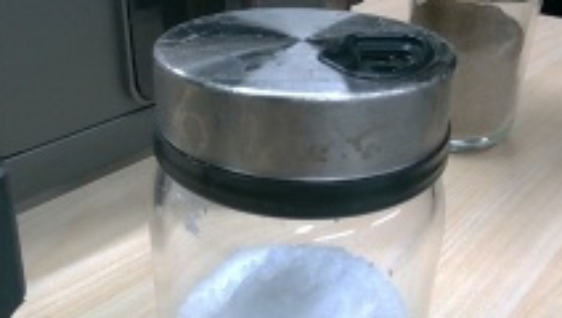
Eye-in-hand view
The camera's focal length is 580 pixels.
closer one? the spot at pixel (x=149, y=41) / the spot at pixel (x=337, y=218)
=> spot at pixel (x=337, y=218)
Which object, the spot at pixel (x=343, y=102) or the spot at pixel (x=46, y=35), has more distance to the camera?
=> spot at pixel (x=46, y=35)
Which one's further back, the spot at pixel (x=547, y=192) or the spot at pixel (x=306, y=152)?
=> spot at pixel (x=547, y=192)
